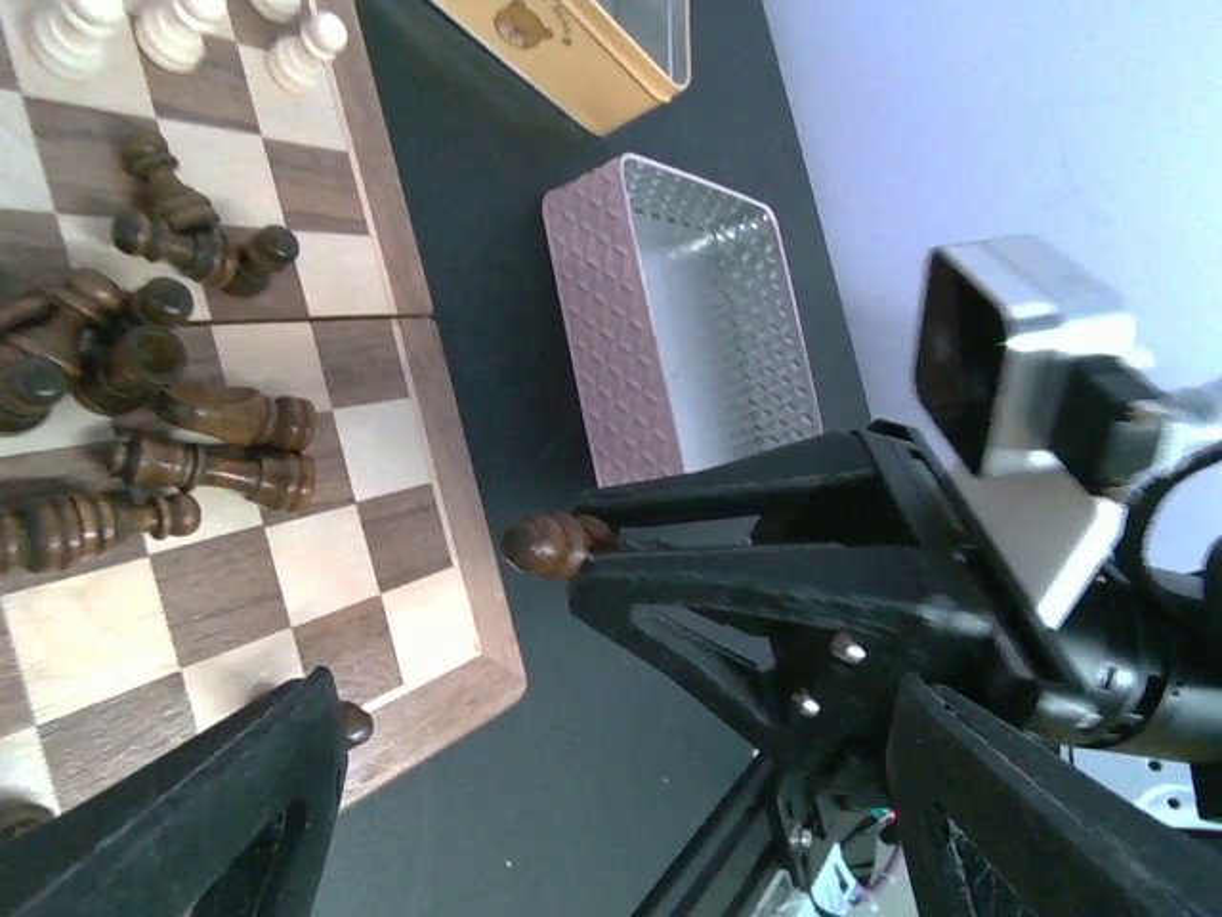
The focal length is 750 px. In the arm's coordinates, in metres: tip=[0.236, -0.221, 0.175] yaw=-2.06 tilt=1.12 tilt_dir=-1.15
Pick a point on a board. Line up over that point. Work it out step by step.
Board: pixel (142, 644)
Spot straight below the gripper: (156, 718)
Gap right in the image: about -0.008 m
Gap up in the image: about 0.016 m
Image right, in the arm's axes = (cos(yaw), sin(yaw)) = (cos(-2.06), sin(-2.06)) = (-0.470, -0.883)
Image up, in the arm's axes = (-sin(yaw), cos(yaw)) = (0.883, -0.470)
Move = gap right * image right + gap up * image up = -0.008 * (-0.470, -0.883) + 0.016 * (0.883, -0.470) = (0.018, 0.000) m
Goal = tip + move = (0.236, -0.221) + (0.018, 0.000) = (0.254, -0.221) m
Length of the move = sqrt(0.018^2 + 0.000^2) = 0.018 m
Already lined up (within 0.02 m)? 0.018 < 0.02, so yes
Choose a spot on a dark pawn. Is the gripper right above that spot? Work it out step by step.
Dark pawn: pixel (270, 249)
Spot straight below the gripper: (156, 718)
Gap right in the image: about -0.007 m (measured in the arm's xy plane; from this camera angle, the point appears right of the landing spot)
Gap up in the image: about 0.117 m
Image right, in the arm's axes = (cos(yaw), sin(yaw)) = (cos(-2.06), sin(-2.06)) = (-0.470, -0.883)
Image up, in the arm's axes = (-sin(yaw), cos(yaw)) = (0.883, -0.470)
Move = gap right * image right + gap up * image up = -0.007 * (-0.470, -0.883) + 0.117 * (0.883, -0.470) = (0.107, -0.049) m
Goal = tip + move = (0.236, -0.221) + (0.107, -0.049) = (0.343, -0.270) m
Length of the move = sqrt(0.107^2 + (-0.049)^2) = 0.118 m
Lined up (within 0.02 m)? 0.118 >= 0.02, so no
